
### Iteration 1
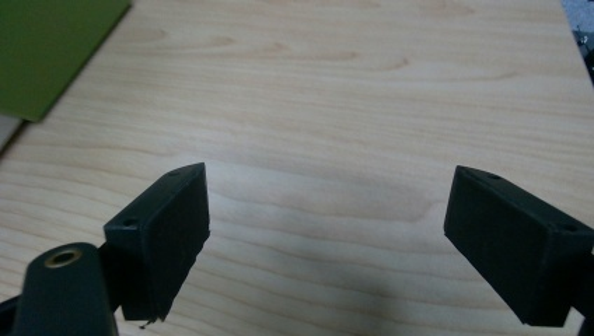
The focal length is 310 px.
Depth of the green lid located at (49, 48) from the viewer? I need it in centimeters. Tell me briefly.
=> The green lid located at (49, 48) sits about 17.1 centimeters away.
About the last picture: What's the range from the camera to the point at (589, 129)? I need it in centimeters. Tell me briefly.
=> Roughly 16.4 centimeters.
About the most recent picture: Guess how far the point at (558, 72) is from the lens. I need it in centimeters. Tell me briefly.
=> 18.6 centimeters from the camera.

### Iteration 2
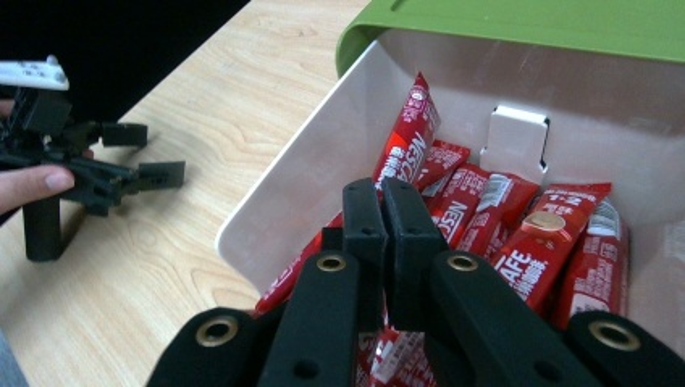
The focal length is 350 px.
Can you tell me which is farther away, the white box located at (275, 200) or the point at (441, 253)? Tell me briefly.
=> It's the white box located at (275, 200).

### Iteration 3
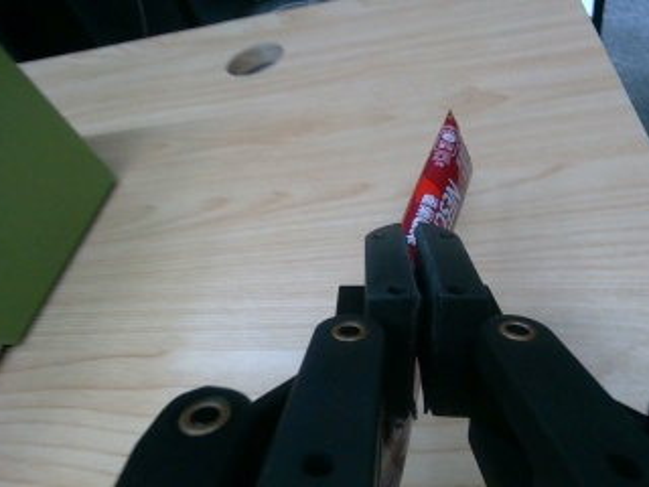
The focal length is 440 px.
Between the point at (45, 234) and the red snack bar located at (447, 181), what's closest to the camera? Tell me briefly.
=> Going with the red snack bar located at (447, 181).
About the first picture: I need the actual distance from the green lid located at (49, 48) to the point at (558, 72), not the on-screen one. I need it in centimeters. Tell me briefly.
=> ~30.1 centimeters

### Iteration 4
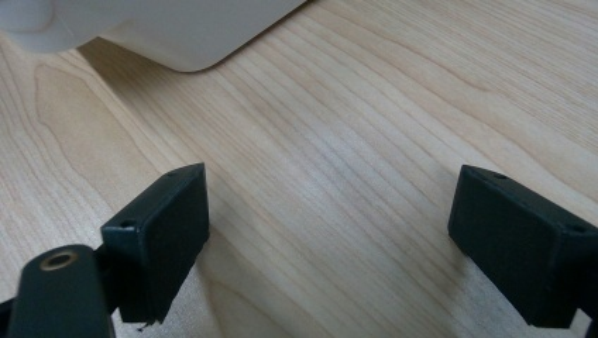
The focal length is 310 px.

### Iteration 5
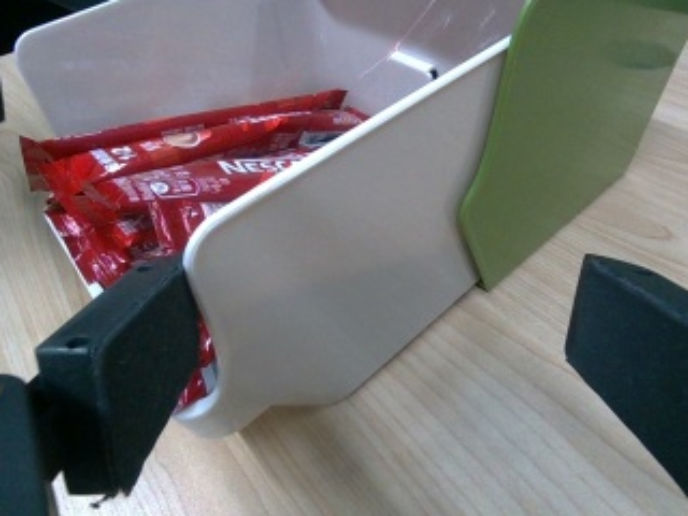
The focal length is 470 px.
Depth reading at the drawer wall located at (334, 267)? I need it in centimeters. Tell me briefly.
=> About 11.0 centimeters from the camera.
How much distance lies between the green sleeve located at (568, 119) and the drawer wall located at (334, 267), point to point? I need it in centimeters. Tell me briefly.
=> I get 10.8 centimeters.
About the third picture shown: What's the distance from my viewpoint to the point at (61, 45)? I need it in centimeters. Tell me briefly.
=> 136.2 centimeters.
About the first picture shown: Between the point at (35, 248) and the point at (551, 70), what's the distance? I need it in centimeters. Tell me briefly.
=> Best guess: 29.6 centimeters.
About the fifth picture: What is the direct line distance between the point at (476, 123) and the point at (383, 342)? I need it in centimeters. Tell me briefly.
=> About 8.4 centimeters apart.
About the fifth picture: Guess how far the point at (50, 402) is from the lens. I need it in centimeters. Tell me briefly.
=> That's 6.2 centimeters.
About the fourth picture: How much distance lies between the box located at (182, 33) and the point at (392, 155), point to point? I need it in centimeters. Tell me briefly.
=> Estimated: 8.9 centimeters.
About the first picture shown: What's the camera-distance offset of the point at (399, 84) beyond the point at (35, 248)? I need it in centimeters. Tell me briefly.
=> Just about 4.6 centimeters.
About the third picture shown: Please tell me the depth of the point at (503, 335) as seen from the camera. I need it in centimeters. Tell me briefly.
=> About 6.8 centimeters from the camera.
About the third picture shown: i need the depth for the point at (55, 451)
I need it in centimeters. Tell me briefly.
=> About 19.1 centimeters from the camera.
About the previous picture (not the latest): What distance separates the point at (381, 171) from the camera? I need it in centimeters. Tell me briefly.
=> Estimated at 11.0 centimeters.
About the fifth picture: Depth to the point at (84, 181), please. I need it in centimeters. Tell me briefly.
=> Maybe 16.6 centimeters.
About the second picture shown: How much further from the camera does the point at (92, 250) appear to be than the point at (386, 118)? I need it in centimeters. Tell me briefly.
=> Depth difference is 11.6 centimeters.
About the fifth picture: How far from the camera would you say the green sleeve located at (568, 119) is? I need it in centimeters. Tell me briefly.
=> About 16.2 centimeters.
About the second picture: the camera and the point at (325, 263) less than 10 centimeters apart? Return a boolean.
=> true
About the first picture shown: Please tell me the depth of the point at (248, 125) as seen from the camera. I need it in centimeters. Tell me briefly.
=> 17.1 centimeters.
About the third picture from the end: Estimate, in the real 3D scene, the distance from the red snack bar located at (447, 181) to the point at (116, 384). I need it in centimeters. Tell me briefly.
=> Roughly 16.7 centimeters in a straight line.
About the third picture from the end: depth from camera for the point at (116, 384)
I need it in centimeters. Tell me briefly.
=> The camera is 20.3 centimeters from the point at (116, 384).
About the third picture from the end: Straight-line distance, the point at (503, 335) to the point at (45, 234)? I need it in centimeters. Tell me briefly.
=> Straight line: 25.6 centimeters.
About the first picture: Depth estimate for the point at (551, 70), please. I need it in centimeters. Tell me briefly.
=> About 18.7 centimeters from the camera.
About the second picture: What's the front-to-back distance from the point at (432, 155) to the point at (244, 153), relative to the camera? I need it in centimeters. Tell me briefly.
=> Approximately 12.2 centimeters.
